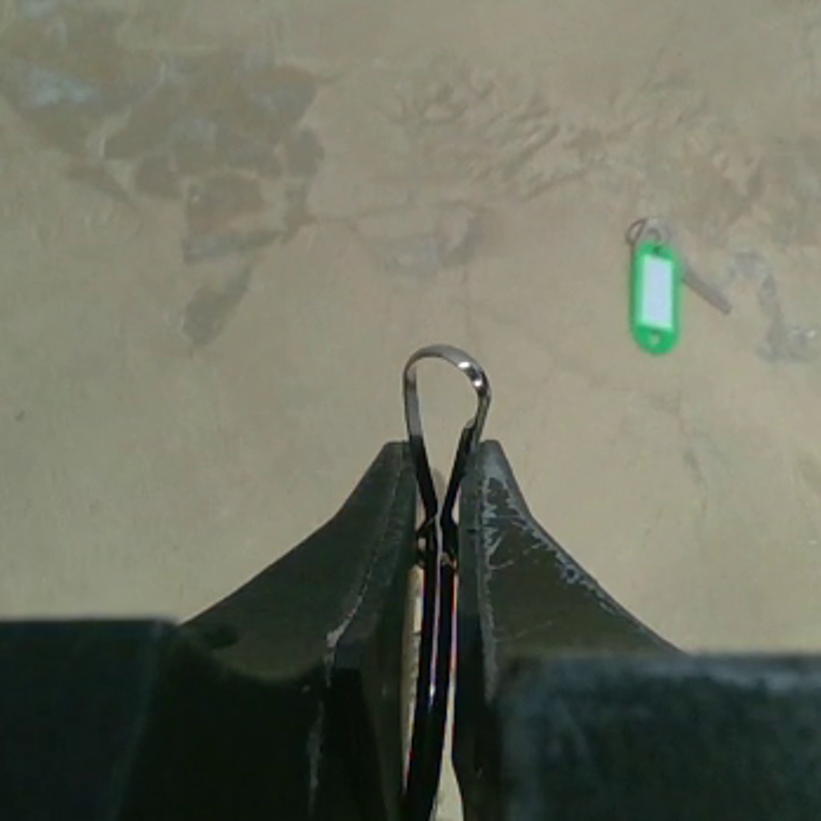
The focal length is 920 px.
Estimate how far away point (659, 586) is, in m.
0.331
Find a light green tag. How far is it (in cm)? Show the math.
Location: (655, 259)
Opposite edges: (656, 243), (656, 354)
Apparent span = 354 - 243 = 111 px
True span ≈ 4.8 cm
Distance from the camera = focal length * true span / apparent span = 920 * 4.8 / 111 = 39.8 cm
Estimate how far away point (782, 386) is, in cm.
39.4
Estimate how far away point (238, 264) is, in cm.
30.3
